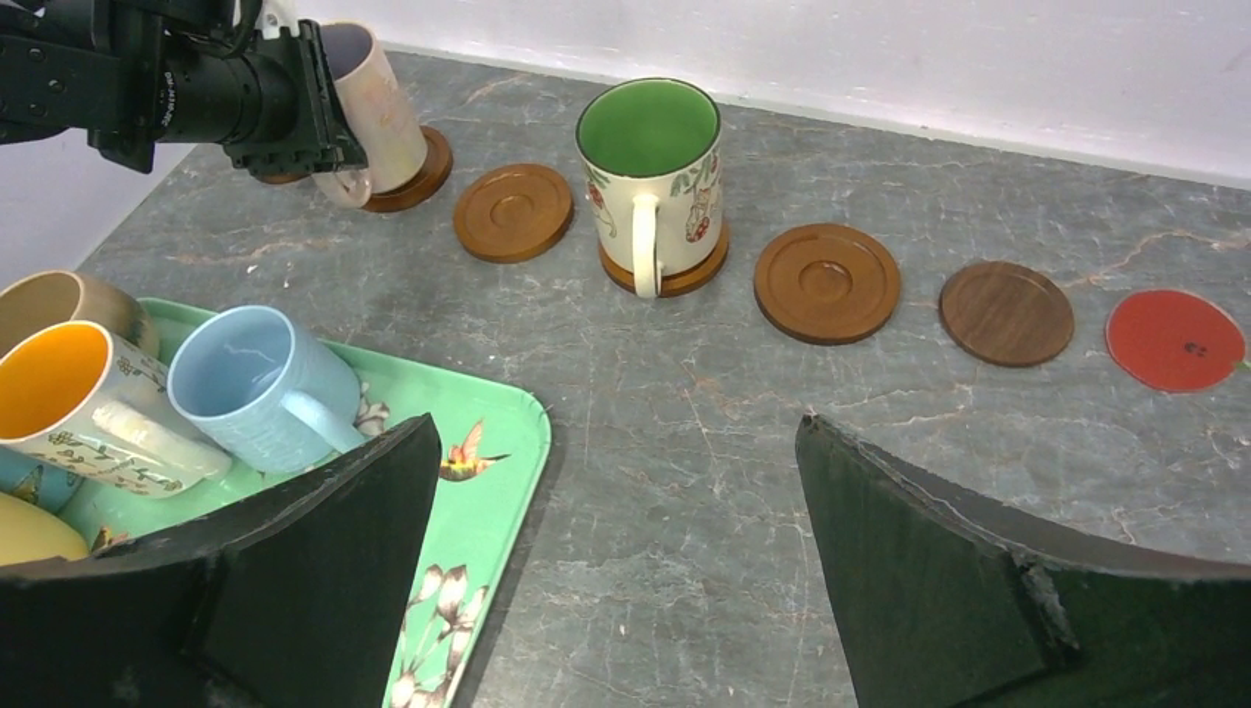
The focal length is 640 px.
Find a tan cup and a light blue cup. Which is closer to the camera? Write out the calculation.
Tan cup: at (379, 114), depth ≈ 52.7 cm
Light blue cup: at (288, 428), depth ≈ 43.4 cm
Depths: 43.4 < 52.7
Closer: light blue cup
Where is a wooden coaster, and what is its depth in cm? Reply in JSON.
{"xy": [1005, 310], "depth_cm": 46.3}
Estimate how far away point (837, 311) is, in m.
0.478
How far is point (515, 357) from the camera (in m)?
0.506
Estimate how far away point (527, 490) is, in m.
0.443
